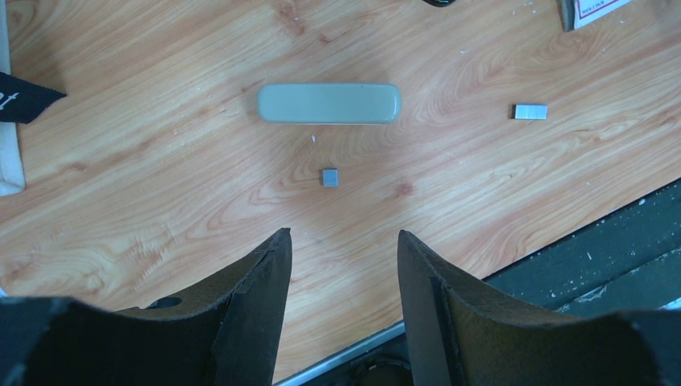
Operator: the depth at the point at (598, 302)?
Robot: Close to 34.2 centimetres.
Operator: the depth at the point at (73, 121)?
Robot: Close to 27.3 centimetres.
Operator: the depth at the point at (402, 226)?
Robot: Close to 31.6 centimetres.
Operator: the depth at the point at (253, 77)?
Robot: Close to 28.0 centimetres.
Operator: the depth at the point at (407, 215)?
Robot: Close to 31.4 centimetres.
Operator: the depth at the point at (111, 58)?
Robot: Close to 26.7 centimetres.
